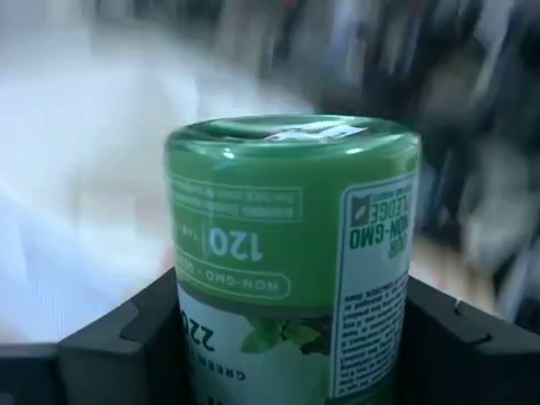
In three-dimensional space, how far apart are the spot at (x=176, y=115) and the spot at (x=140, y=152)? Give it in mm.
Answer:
~95mm
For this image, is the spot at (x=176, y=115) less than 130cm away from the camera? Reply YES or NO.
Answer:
YES
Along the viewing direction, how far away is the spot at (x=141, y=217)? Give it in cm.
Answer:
~52.0cm
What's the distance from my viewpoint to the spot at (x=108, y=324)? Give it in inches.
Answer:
~2.5in
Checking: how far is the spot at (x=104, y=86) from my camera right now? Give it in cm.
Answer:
~50.8cm
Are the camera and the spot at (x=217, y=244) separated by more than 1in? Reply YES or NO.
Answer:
YES
